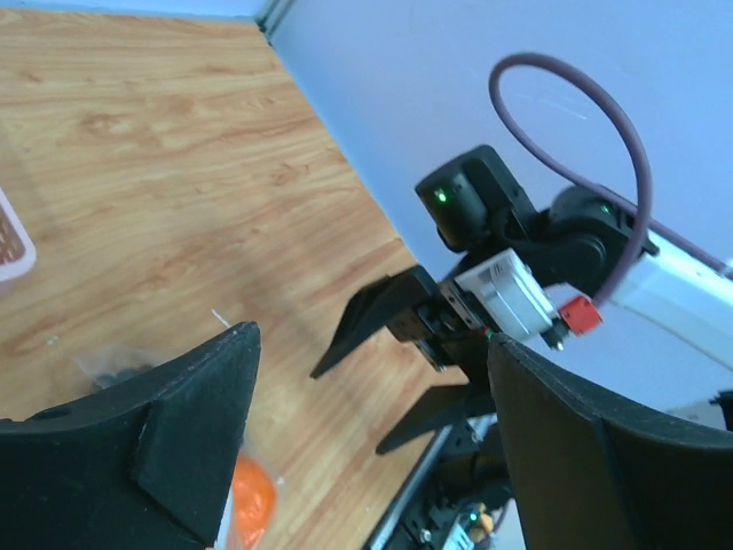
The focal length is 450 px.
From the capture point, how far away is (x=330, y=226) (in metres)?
0.680

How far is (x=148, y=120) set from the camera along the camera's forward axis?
0.542 meters

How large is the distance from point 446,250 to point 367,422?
37.6 centimetres

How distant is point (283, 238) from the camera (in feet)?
1.992

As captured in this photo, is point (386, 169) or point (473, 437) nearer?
point (473, 437)

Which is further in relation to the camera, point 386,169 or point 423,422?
point 386,169

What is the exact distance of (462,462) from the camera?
0.573 m

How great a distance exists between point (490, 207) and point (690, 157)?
1.372ft

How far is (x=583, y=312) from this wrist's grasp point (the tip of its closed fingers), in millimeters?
169

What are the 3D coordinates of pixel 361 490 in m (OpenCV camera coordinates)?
(-0.014, 0.248, 0.521)

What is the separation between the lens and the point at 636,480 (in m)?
0.062

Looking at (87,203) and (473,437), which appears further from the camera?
(473,437)

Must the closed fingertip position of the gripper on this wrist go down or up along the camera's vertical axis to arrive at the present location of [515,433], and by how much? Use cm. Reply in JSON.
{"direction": "down", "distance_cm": 2.1}

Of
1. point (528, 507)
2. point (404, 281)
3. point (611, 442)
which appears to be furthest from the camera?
point (404, 281)

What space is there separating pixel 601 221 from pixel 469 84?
0.470 m

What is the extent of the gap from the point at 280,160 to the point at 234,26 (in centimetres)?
26.3

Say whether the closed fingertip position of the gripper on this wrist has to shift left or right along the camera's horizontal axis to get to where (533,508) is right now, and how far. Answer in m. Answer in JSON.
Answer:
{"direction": "right", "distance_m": 0.037}

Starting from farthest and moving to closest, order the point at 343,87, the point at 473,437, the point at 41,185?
the point at 343,87
the point at 473,437
the point at 41,185

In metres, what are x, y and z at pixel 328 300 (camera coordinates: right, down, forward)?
(-0.062, 0.030, 0.613)

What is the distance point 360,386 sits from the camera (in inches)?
23.11

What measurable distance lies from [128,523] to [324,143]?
0.737 metres

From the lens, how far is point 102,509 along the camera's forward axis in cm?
6.5

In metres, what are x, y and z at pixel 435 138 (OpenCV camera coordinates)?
(0.105, -0.239, 0.756)

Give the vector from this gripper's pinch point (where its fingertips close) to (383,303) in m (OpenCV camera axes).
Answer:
(0.007, -0.002, 0.167)

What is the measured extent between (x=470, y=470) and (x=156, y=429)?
54.5cm

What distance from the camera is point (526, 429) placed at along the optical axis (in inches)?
4.20

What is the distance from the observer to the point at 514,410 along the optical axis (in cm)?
11.5
